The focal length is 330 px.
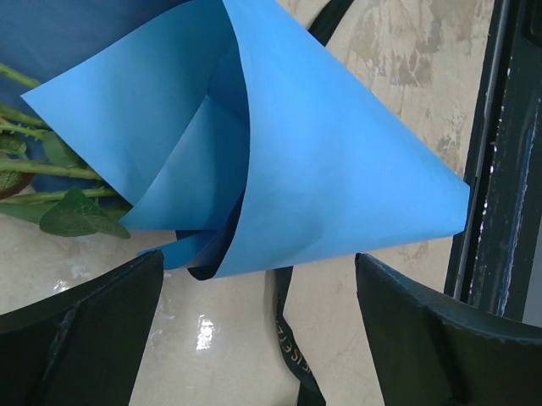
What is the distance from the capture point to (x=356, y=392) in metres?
0.31

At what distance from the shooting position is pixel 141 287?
0.12 meters

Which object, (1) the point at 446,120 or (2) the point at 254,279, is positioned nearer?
(2) the point at 254,279

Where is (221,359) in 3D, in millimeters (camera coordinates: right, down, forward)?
(-42, 117, 249)

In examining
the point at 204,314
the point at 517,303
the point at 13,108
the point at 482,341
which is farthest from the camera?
the point at 517,303

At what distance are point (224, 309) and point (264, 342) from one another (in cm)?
4.7

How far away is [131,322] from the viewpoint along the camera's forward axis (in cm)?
11.4

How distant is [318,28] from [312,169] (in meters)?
0.18

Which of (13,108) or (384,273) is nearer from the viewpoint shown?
(384,273)

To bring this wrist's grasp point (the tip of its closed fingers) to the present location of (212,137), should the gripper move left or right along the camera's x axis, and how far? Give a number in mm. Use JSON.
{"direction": "left", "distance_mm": 24}

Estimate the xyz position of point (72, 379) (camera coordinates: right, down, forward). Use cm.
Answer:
(-5.1, 4.3, 8.1)

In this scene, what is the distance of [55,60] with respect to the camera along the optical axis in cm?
18.9

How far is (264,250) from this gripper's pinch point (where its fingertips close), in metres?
0.007

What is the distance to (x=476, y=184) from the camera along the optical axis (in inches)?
14.56

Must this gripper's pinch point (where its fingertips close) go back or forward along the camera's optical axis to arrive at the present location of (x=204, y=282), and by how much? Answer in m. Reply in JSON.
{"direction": "forward", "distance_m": 0.091}

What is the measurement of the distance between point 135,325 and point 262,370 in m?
0.18

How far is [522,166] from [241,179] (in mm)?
387

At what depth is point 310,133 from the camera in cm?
13.3

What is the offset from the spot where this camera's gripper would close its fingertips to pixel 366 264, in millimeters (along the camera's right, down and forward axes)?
(44, -1, -16)

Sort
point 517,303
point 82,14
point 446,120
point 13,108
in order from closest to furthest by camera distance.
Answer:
point 13,108
point 82,14
point 446,120
point 517,303

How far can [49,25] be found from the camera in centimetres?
18.7

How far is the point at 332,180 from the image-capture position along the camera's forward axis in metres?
0.15

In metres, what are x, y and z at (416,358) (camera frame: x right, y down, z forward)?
(0.037, 0.040, 0.086)

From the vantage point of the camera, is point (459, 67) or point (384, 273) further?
point (459, 67)

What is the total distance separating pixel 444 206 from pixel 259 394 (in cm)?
20.7

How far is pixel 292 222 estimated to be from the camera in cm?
14.7

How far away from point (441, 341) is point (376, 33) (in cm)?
29.0
